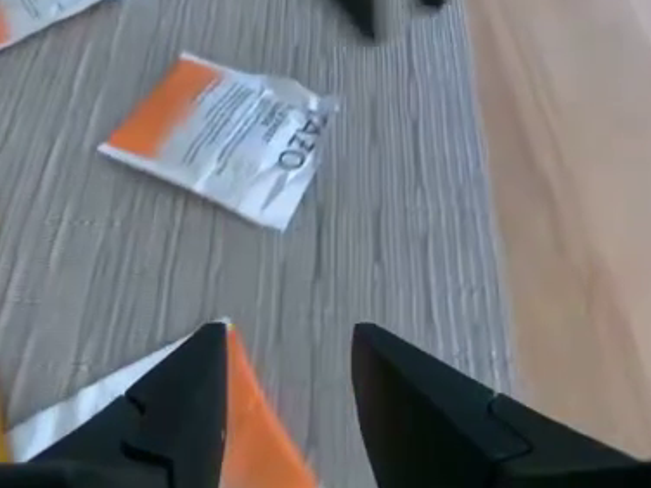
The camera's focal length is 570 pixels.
What is the fingertip distance to the orange-and-white sachet at (244, 440)? Roughly is fine. Tell me briefly.

Something like 7 centimetres.

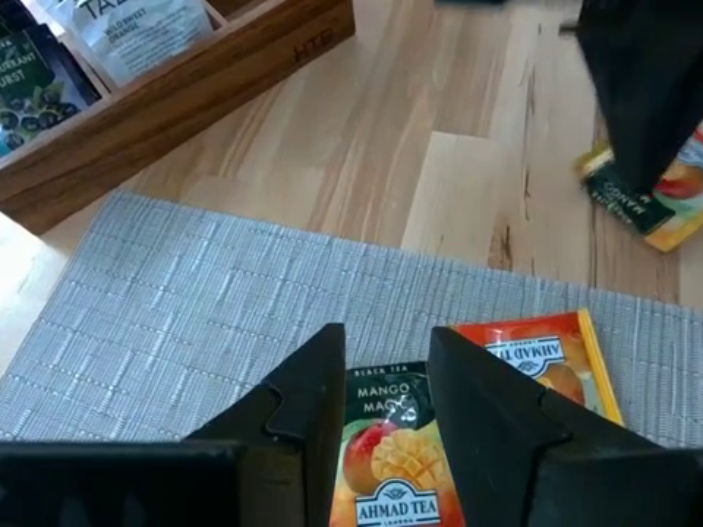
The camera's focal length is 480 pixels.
What is the fingertip distance to the orange-and-white mango sachet at (387, 461)? Roughly is fine. Tell me briefly.

Something like 11 centimetres.

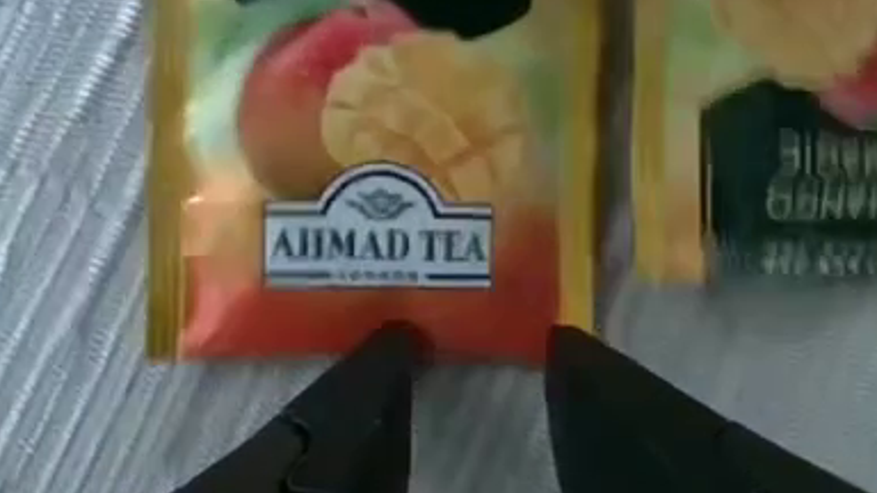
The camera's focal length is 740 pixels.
What is the fingertip distance to the tea sachets at (371, 115)? Roughly is fine. Tell me briefly.

Something like 4 centimetres.

